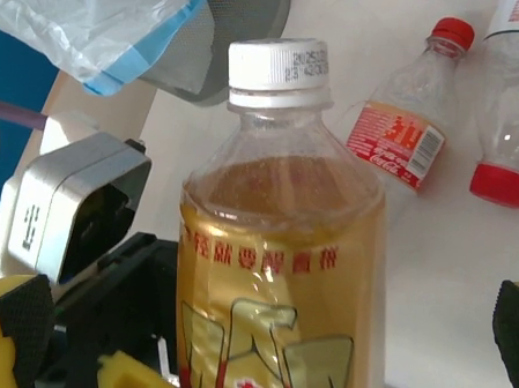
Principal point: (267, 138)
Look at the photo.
quick one: x, y, z of the small red-cap bottle from the camera in inches? axes x right, y down, z forward.
[3.7, -0.4, 11.9]
